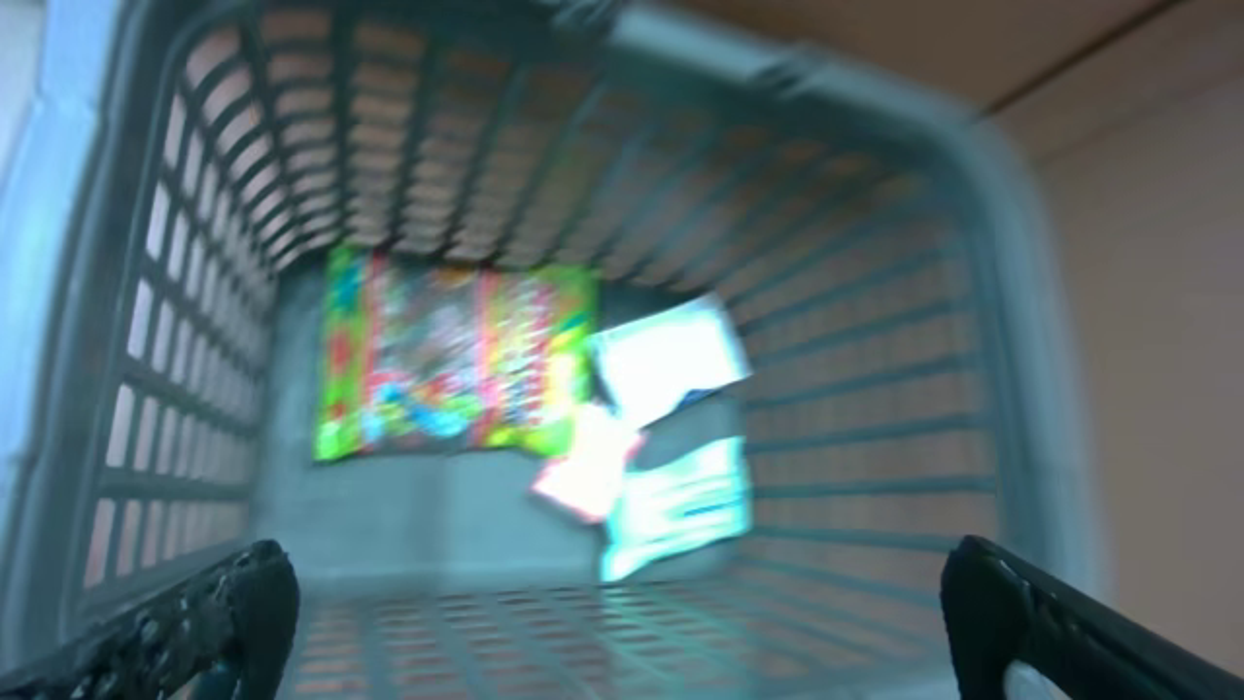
the pale blue packet at x=685, y=504 depth value ... 18 inches
